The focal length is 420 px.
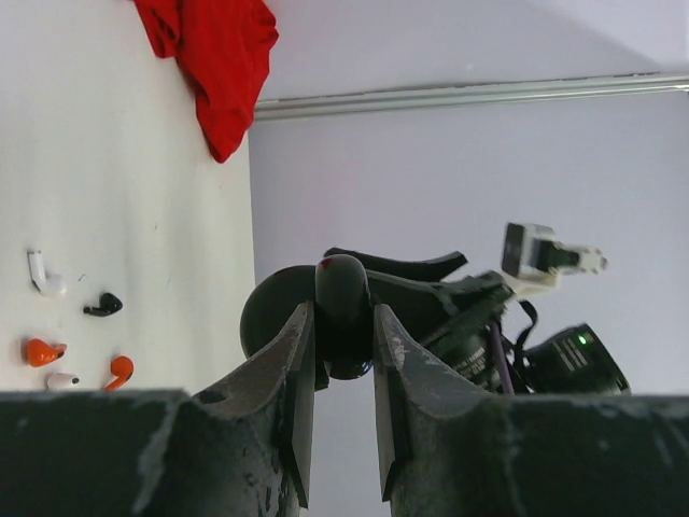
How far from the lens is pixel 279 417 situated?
0.06 m

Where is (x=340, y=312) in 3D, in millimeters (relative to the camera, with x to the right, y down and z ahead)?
(-3, 18, 139)

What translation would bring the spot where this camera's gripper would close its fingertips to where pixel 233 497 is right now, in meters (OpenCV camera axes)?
(-0.012, 0.010, -0.099)

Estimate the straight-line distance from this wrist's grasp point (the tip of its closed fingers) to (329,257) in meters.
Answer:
0.02

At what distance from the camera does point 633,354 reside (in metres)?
0.82

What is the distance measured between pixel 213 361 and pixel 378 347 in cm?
47.6

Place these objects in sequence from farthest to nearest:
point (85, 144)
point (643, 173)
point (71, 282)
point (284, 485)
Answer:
point (643, 173) > point (85, 144) > point (71, 282) > point (284, 485)

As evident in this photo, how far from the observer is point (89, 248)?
30.4 centimetres

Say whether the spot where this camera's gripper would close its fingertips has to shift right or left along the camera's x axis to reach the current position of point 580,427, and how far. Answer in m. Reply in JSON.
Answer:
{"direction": "right", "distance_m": 0.020}

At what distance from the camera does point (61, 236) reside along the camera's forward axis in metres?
0.28

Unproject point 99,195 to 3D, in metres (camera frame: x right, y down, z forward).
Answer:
(-0.194, -0.048, 0.320)

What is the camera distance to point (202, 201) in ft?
1.78

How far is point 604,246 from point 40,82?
0.92m

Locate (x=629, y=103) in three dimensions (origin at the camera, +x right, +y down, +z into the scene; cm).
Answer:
(57.6, -31.8, 85.9)

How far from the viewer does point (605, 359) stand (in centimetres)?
29.6

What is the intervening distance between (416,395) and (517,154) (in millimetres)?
882

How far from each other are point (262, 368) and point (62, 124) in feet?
0.94

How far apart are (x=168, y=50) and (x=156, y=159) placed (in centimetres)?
12.7

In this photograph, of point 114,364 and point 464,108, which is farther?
point 464,108

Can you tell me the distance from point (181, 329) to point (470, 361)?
0.31 m

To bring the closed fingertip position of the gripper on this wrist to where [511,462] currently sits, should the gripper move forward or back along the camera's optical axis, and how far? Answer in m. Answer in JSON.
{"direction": "back", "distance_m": 0.111}

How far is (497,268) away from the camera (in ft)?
2.76

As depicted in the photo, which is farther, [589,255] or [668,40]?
[668,40]

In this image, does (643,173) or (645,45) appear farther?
(643,173)

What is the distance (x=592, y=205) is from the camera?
2.778ft

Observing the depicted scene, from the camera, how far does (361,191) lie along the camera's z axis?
864 millimetres

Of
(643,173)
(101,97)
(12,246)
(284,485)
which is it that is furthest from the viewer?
(643,173)
